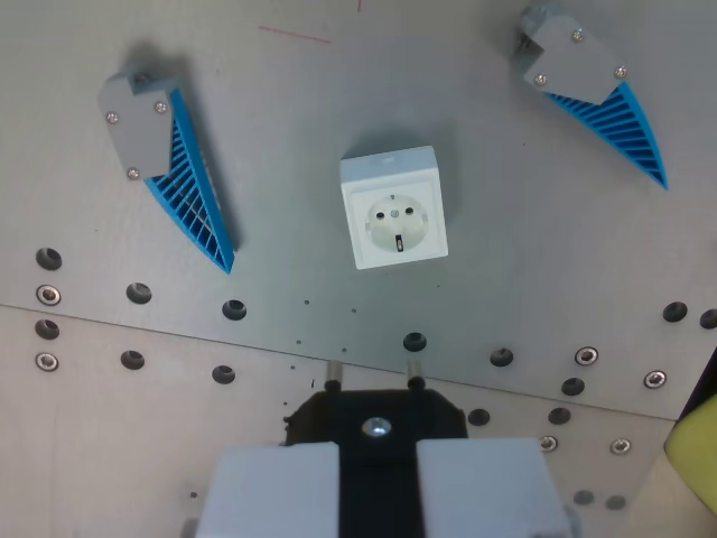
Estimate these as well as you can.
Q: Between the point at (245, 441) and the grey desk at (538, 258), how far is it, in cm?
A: 28.1cm
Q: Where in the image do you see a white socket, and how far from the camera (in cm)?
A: (392, 209), 43.6cm
